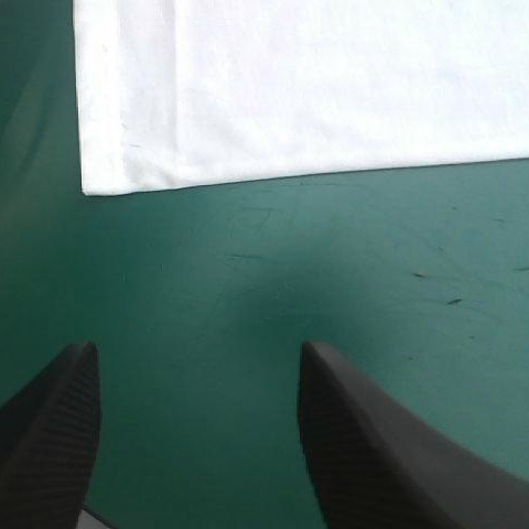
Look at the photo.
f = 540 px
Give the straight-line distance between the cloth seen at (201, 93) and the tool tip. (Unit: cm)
18.6 cm
